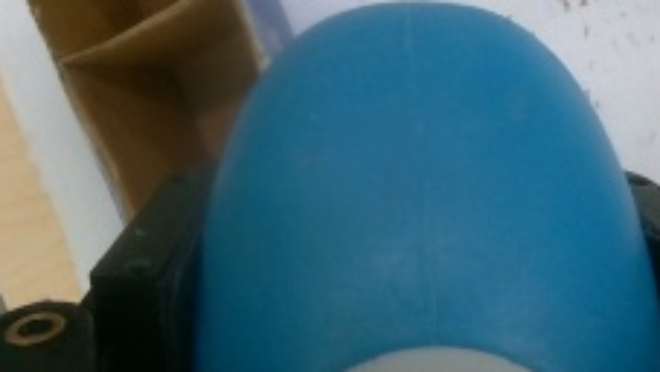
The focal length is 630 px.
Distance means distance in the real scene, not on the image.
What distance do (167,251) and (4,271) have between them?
0.536 metres

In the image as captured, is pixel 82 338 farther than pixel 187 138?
No

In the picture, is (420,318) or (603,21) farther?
(603,21)

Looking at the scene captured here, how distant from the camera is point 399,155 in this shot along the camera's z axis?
76mm

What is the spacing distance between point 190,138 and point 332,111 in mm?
393

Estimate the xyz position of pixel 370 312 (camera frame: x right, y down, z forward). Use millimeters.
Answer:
(4, 14, 68)

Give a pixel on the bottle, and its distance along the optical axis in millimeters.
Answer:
(423, 236), 71 millimeters

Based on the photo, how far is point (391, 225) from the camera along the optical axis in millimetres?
72

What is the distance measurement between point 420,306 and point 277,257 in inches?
0.71

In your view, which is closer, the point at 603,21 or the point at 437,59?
the point at 437,59

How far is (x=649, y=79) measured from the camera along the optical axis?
0.442 metres

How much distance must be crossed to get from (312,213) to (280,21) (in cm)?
35.8

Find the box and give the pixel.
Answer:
(117, 33)

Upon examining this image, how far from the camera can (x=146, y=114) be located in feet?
1.308

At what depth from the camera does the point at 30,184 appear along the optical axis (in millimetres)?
524

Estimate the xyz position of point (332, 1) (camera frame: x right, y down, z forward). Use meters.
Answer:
(0.002, -0.136, 0.459)

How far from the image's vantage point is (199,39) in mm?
414

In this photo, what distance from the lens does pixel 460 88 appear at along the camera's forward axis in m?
0.082

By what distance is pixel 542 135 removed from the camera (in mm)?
81
